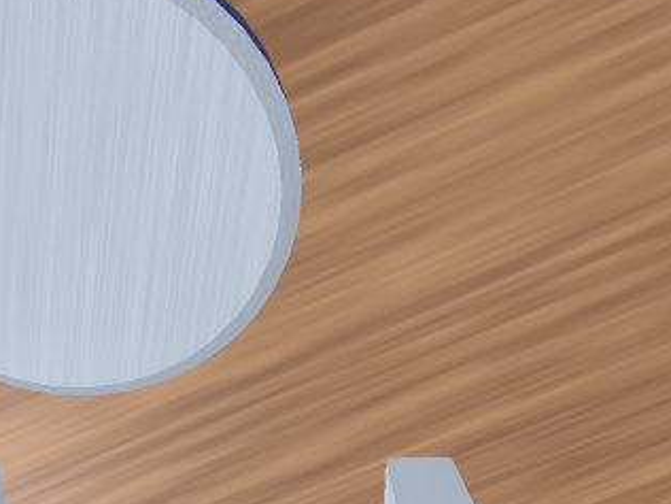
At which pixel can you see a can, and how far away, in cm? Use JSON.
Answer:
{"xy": [66, 164], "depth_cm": 15.9}

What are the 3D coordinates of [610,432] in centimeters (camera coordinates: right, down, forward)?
(6.9, 4.5, 23.3)

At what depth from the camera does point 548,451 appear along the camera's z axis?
0.23 meters

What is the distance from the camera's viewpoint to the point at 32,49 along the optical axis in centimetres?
15.2

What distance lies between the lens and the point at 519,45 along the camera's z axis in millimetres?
197

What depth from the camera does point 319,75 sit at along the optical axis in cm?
19.4

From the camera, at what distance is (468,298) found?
0.22 meters

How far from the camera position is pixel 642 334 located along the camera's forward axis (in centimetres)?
22.4

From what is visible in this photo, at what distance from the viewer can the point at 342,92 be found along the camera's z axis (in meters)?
0.20

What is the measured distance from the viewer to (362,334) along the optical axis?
0.708 feet
